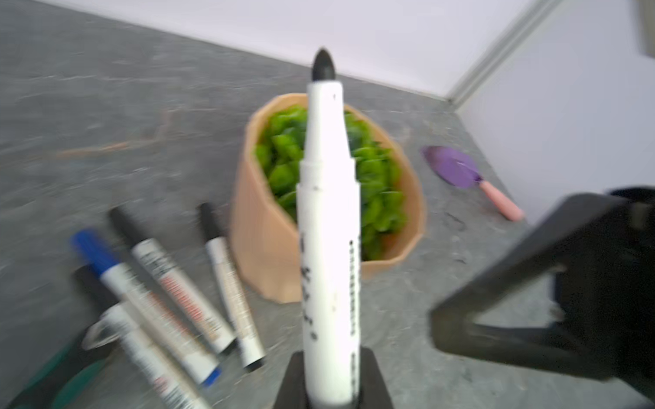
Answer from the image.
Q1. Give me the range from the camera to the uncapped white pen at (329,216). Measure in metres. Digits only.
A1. 0.059

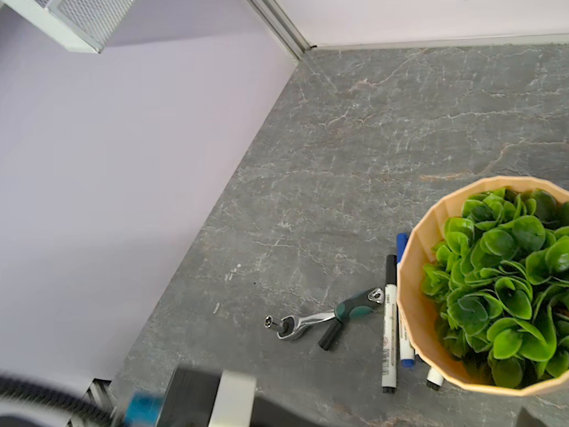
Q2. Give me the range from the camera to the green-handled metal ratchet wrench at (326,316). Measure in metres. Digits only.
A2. 0.438

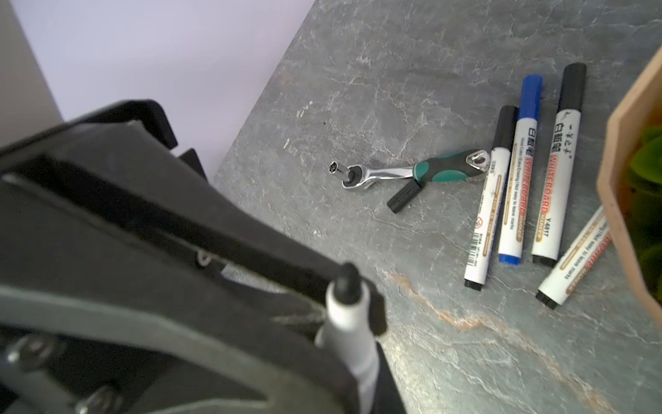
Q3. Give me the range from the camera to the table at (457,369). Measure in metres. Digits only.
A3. 0.218

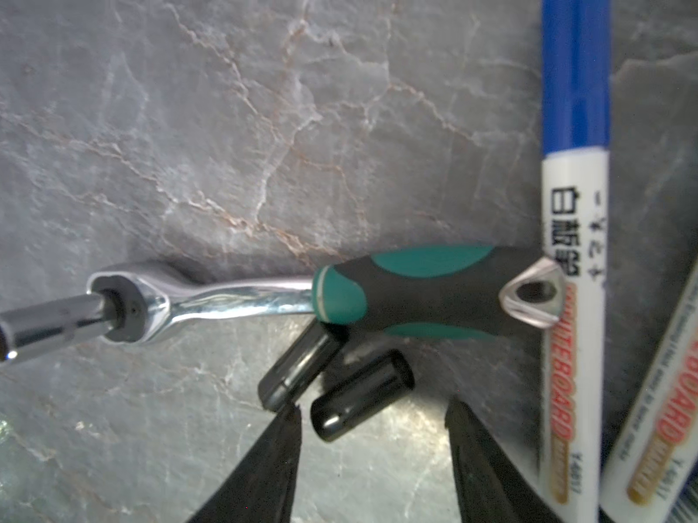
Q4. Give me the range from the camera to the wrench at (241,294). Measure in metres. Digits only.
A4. 0.100

